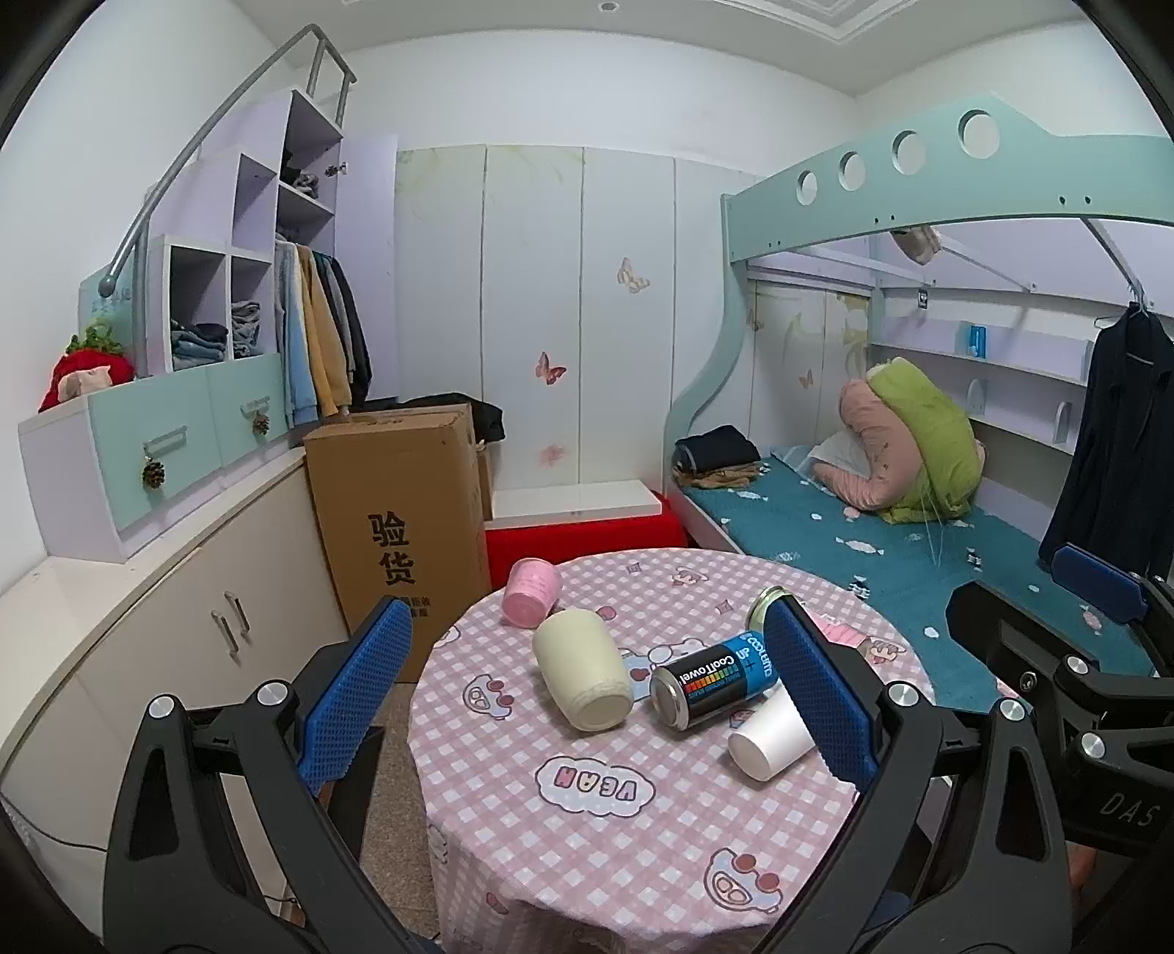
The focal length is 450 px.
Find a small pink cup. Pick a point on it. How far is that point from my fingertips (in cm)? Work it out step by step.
Where the fingertips would meet: at (587, 590), depth ≈ 13.1 cm
Small pink cup: at (529, 591), depth ≈ 50.6 cm
Ahead = object depth - fingertip depth = 50.6 - 13.1 = 37.5 cm
Right of the fingertips ≈ -6.8 cm
Down from the fingertips ≈ 10.3 cm
Straight-line distance = √(ahead² + right² + down²) = √(37.5² + (-6.8)² + 10.3²) = 39.5 cm
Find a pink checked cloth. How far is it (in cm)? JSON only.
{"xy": [587, 828], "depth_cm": 26.2}
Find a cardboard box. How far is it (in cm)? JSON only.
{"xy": [400, 521], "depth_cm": 111.9}
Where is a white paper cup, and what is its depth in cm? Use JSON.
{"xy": [768, 737], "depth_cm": 28.5}
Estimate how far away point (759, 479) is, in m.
1.808
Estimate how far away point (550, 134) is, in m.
1.484
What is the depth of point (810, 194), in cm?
115.6
